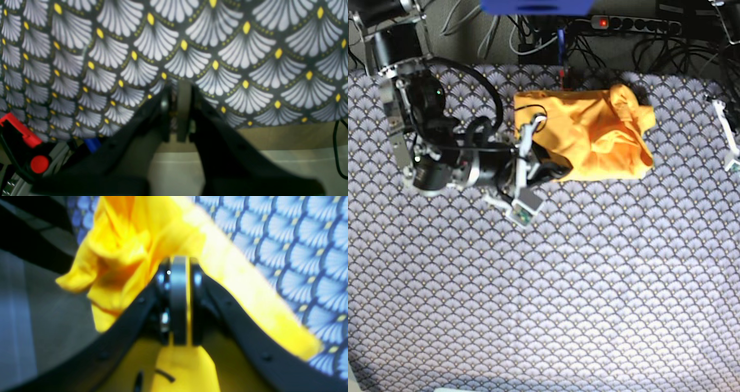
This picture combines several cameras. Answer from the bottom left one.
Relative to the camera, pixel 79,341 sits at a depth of 124 centimetres.
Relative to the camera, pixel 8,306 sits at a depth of 138 centimetres.
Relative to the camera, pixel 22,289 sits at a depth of 150 centimetres.
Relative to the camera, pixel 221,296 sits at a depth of 9 centimetres.
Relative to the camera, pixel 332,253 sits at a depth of 18 centimetres.
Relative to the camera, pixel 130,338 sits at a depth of 7 centimetres.
